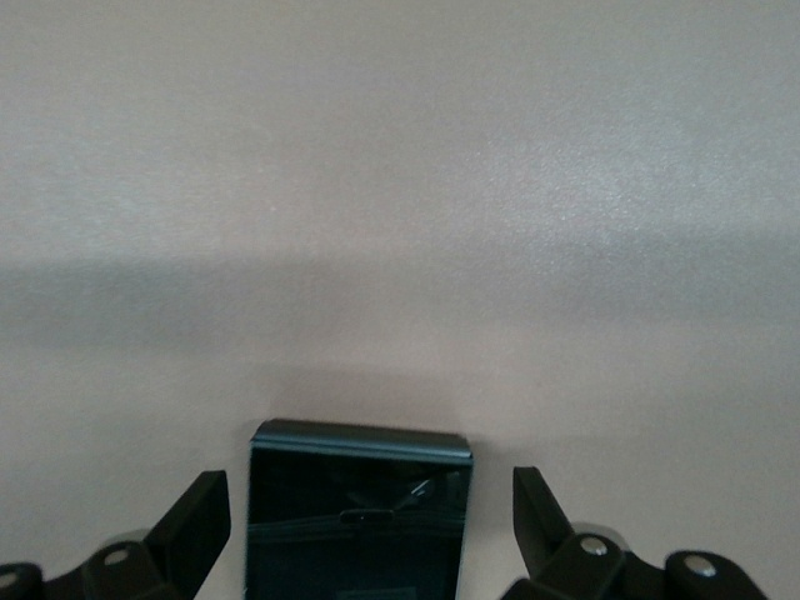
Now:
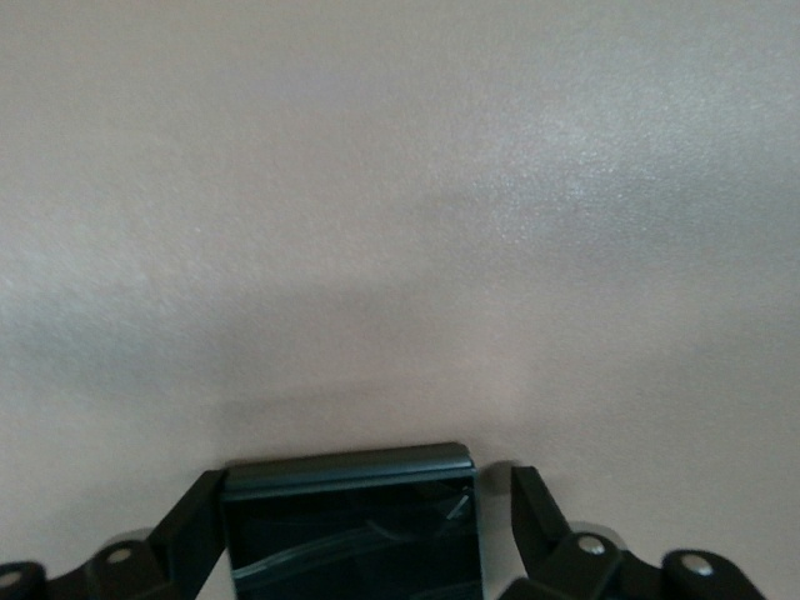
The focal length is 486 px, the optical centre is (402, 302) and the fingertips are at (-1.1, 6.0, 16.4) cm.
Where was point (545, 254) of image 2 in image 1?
[566, 289]
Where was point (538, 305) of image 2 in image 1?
[551, 331]
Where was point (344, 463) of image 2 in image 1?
[360, 434]
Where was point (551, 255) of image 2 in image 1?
[572, 291]
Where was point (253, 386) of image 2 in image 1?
[292, 353]
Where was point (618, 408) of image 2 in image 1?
[602, 432]
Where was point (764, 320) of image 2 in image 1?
[740, 381]
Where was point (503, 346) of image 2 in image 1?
[514, 360]
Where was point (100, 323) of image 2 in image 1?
[170, 273]
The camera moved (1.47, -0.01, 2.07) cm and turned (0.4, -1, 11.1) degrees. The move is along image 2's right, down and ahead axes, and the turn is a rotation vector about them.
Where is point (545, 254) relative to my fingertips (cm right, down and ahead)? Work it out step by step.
In image 1: (566, 289)
Lens distortion: small
Without the rotation = (566, 289) rotated by (-0.4, 1, -11.1) degrees = (570, 260)
Disparity in x = 570 - 545 = 25 px
Pixels from centre = 570 - 402 = 168 px
Depth = (focal length * move right - pixels from centre * move ahead) / disparity = (486 * 1.47 - 168 * 2.07) / 25 = (714.42 - 347.76) / 25 = 366.66 / 25 = 14.7 cm
Right of the camera = (x - centre x) * depth / focal length = (545 - 402) * 14.7 / 486 = 4.3 cm
Down from the camera = (y - centre y) * depth / focal length = (254 - 302) * 14.7 / 486 = -1.5 cm
Offset = (right, down, depth) - fingertips = (4.3, -1.5, 14.7) - (-1.1, 6.0, 16.4) = (5.4, -7.5, -1.7) cm
Between the fingers? no
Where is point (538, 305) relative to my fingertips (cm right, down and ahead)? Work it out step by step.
In image 1: (551, 331)
Lens distortion: small
Without the rotation = (551, 331) rotated by (-0.4, 1, -11.1) degrees = (563, 304)
Disparity in x = 563 - 538 = 25 px
Pixels from centre = 563 - 402 = 161 px
Depth = (focal length * move right - pixels from centre * move ahead) / disparity = (486 * 1.47 - 161 * 2.07) / 25 = (714.42 - 333.27) / 25 = 381.15 / 25 = 15.2 cm
Right of the camera = (x - centre x) * depth / focal length = (538 - 402) * 15.2 / 486 = 4.3 cm
Down from the camera = (y - centre y) * depth / focal length = (305 - 302) * 15.2 / 486 = 0.1 cm
Offset = (right, down, depth) - fingertips = (4.3, 0.1, 15.2) - (-1.1, 6.0, 16.4) = (5.4, -5.9, -1.2) cm
Between the fingers? no
